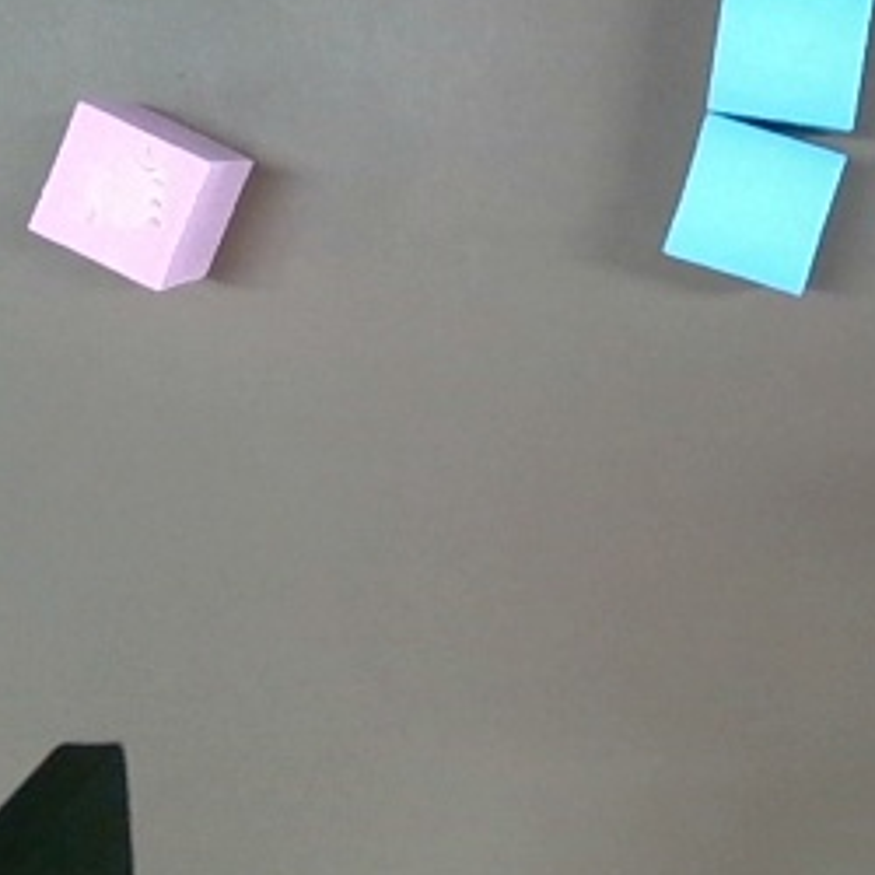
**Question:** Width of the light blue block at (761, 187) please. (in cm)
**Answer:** The width across the light blue block at (761, 187) works out to 5.8 cm.

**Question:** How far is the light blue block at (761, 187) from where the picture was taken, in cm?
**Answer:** From where the picture was taken, the light blue block at (761, 187) is about 55.3 cm away.

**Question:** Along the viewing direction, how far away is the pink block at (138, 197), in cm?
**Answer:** The pink block at (138, 197) has a depth from the camera of 56.9 cm.

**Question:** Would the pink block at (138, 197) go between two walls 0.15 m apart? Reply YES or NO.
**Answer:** YES.

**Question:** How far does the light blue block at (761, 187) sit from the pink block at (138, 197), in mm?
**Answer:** Going straight from the pink block at (138, 197) to the light blue block at (761, 187) covers 260 mm.

